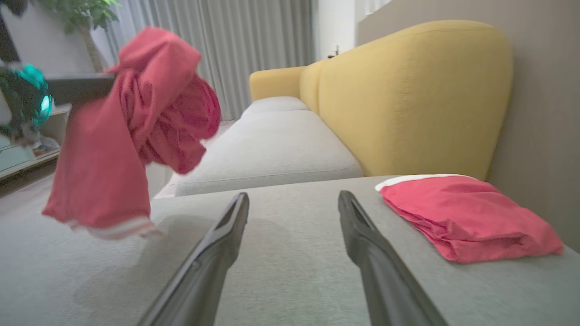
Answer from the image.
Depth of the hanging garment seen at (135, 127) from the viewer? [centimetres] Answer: 19.7 cm
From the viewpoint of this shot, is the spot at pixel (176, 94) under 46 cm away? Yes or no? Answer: Yes
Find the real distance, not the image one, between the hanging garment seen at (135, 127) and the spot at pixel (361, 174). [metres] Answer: 0.569 m
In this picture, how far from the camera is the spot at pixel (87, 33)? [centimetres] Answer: 246.3 cm
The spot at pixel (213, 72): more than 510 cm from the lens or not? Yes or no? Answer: No
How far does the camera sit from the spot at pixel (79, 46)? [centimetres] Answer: 259.4 cm
